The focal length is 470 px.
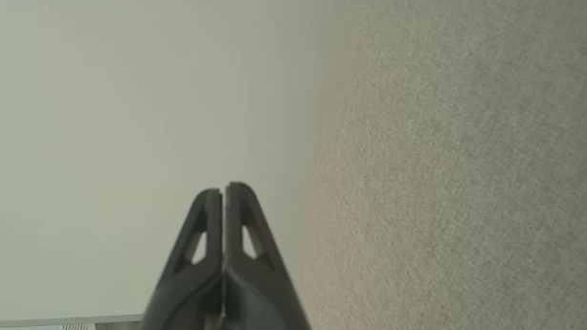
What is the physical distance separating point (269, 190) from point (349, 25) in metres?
0.562

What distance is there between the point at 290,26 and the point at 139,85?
273mm

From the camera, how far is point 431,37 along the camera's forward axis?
0.852ft

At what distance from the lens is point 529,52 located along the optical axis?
0.194 m

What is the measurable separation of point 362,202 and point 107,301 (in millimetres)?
839

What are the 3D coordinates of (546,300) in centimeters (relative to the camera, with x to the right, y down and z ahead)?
(9.5, 5.2, 19.5)

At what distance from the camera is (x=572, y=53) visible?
0.177 metres

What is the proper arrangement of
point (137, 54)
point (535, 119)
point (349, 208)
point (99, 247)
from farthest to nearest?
point (99, 247)
point (137, 54)
point (349, 208)
point (535, 119)

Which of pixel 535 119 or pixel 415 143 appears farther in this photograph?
pixel 415 143

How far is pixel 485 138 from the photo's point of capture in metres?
0.221

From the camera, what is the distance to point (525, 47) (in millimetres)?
196

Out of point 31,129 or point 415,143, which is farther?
point 31,129

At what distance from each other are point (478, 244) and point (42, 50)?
0.733 m

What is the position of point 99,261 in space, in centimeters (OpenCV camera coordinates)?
(-41.2, 20.7, 95.4)

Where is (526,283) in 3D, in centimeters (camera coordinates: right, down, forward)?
(9.2, 4.8, 20.4)

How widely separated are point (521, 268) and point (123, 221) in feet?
2.739

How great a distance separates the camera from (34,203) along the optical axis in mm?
856

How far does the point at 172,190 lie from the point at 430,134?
706 mm

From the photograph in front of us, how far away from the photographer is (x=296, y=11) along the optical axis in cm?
75.3

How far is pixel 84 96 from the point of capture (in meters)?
0.773

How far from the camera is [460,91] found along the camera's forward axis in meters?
0.238

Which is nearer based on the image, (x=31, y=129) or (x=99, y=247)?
(x=31, y=129)

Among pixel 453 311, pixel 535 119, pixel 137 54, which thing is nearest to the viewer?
pixel 535 119
